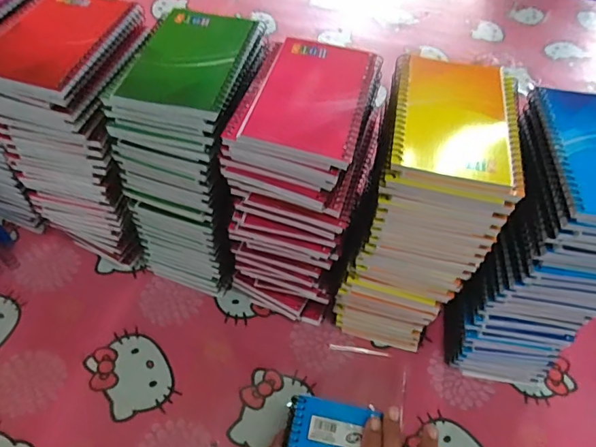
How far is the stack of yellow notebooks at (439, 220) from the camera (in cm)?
44.3
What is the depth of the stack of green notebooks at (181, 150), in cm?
47.2
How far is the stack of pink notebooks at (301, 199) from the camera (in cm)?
45.9
